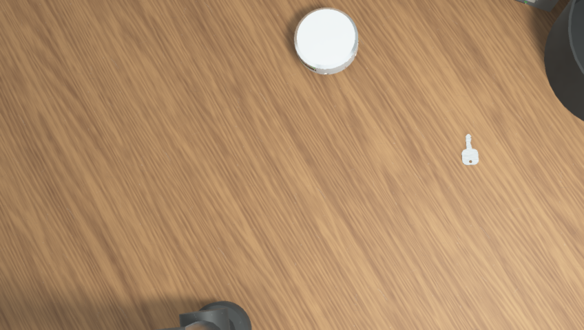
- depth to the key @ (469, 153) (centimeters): 88.8
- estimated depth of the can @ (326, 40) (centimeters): 89.6
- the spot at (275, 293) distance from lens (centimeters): 88.8
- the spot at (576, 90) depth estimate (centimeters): 82.3
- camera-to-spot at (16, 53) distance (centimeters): 97.4
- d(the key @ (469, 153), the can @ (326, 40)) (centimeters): 23.8
